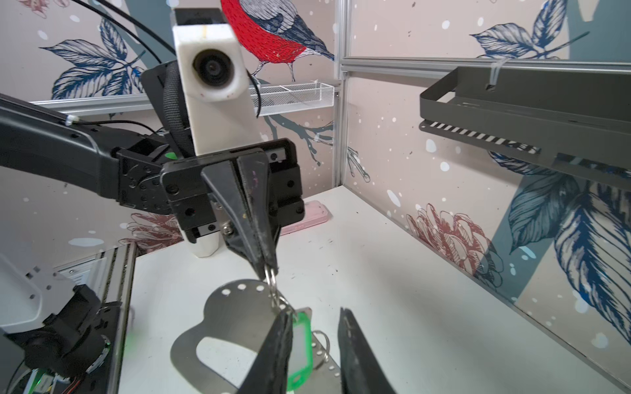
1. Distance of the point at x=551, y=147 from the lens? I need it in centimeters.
The depth is 27.2 cm.
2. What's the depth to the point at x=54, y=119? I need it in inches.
Its depth is about 8.4 in.
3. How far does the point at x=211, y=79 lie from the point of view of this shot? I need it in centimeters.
Looks like 12.9 cm.
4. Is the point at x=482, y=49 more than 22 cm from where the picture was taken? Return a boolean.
True
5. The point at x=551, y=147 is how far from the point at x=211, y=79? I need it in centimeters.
About 38.1 cm apart.
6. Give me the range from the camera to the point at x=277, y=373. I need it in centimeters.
Around 6.6 cm.
